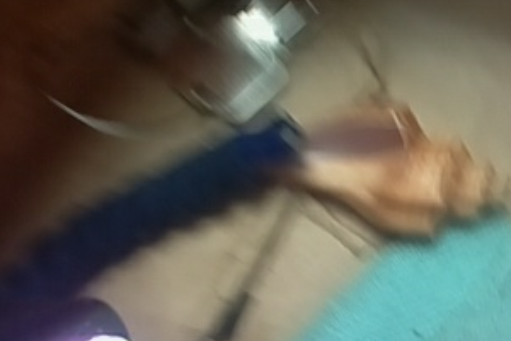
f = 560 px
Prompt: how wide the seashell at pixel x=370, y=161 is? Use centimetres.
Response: 2.8 cm

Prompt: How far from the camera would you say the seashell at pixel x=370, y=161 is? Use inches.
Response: 5.9 in

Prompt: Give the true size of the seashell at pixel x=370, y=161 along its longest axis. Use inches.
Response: 1.9 in

